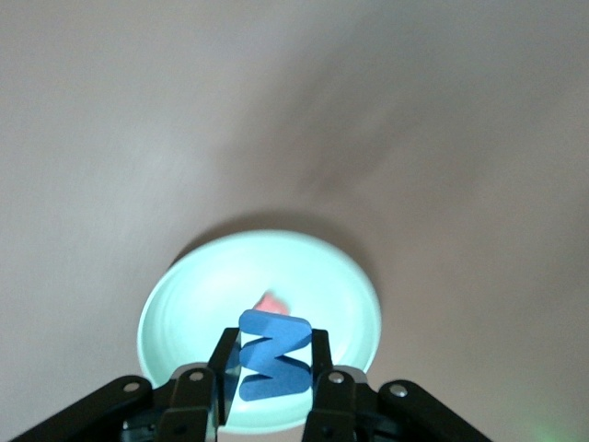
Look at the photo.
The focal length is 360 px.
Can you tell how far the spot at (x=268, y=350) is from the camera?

5.6 inches.

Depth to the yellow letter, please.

No yellow letter in view, so I can't say.

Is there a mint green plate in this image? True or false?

True.

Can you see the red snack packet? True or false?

False.

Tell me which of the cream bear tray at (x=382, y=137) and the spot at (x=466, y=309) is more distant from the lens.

I don't see the cream bear tray anywhere in the frame.

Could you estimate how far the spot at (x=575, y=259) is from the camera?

13.4 inches.

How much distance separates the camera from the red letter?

11.9 inches.

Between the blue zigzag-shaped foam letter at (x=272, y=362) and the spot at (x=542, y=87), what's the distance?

11.5 inches.

